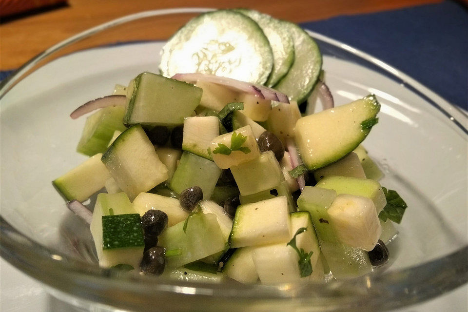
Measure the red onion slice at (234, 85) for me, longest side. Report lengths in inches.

1.5 inches.

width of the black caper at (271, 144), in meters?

0.007 meters.

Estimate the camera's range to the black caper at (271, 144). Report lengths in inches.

7.8 inches.

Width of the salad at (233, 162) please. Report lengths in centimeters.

10.4 centimeters.

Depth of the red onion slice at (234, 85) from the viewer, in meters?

0.210 meters.

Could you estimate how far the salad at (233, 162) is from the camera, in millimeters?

188 millimeters.

